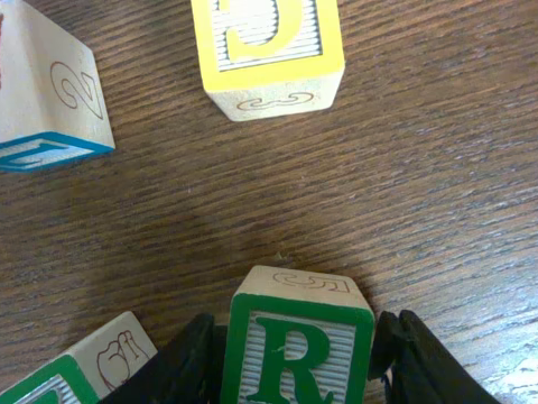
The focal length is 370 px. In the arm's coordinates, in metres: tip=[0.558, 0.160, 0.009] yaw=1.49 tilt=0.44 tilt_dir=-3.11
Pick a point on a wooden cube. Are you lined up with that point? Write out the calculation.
Wooden cube: at (302, 323)
Where the gripper would land: (279, 334)
Error right in the image ≈ 0.005 m
Error up in the image ≈ 0.008 m
Image right, in the arm's axes = (cos(yaw), sin(yaw)) = (cos(1.49), sin(1.49)) = (0.081, 0.997)
Image up, in the arm's axes = (-sin(yaw), cos(yaw)) = (-0.997, 0.081)
Move = error right × image right + error up × image up = 0.005 × (0.081, 0.997) + 0.008 × (-0.997, 0.081) = (-0.008, 0.006) m
Goal = tip + move = (0.558, 0.160) + (-0.008, 0.006) = (0.550, 0.166) m
Length of the move = √((-0.008)² + 0.006²) = 0.010 m
Lined up (within 0.02 m)? 0.010 < 0.02, so yes
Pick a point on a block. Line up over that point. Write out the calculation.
Block: at (269, 45)
Where the gripper would land: (279, 334)
Error right in the image ≈ -0.002 m
Error up in the image ≈ 0.069 m
Image right, in the arm's axes = (cos(yaw), sin(yaw)) = (cos(1.49), sin(1.49)) = (0.081, 0.997)
Image up, in the arm's axes = (-sin(yaw), cos(yaw)) = (-0.997, 0.081)
Move = error right × image right + error up × image up = -0.002 × (0.081, 0.997) + 0.069 × (-0.997, 0.081) = (-0.069, 0.004) m
Goal = tip + move = (0.558, 0.160) + (-0.069, 0.004) = (0.489, 0.164) m
Length of the move = √((-0.069)² + 0.004²) = 0.069 m
Already lined up (within 0.02 m)? 0.069 ≥ 0.02, so no
